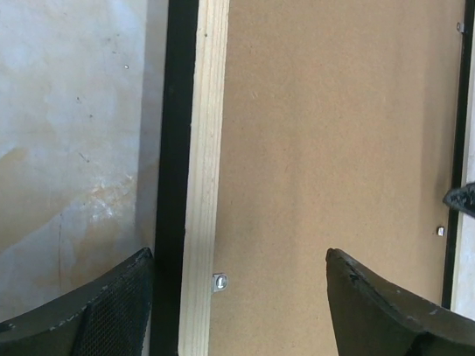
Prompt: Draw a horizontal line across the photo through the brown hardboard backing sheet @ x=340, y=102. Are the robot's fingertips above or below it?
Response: below

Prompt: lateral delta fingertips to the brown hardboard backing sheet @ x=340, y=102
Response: 0.063 metres to the right

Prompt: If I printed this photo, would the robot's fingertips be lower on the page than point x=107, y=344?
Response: no

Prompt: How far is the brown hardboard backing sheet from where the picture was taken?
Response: 0.236 metres

